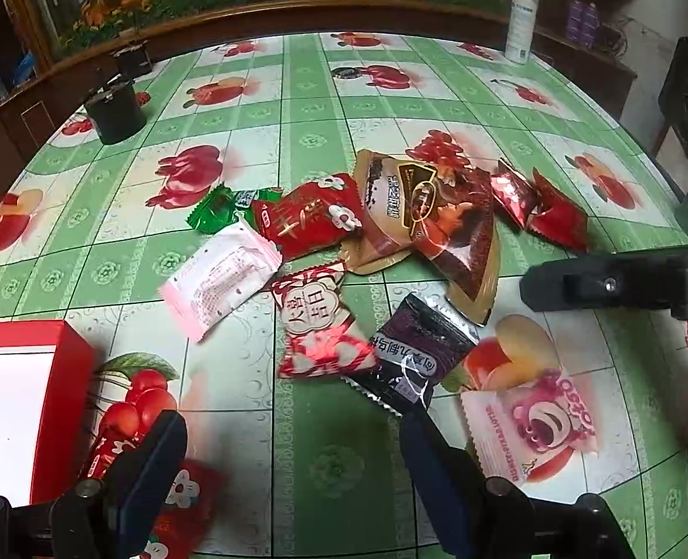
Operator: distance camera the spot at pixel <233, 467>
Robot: About 13.8 cm.
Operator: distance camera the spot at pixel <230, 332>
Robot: About 18.2 cm.
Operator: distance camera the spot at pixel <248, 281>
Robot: About 18.5 cm.
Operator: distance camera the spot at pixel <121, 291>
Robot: About 19.8 cm.
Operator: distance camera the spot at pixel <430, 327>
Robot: About 17.6 cm.
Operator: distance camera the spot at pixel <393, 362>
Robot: About 15.4 cm.
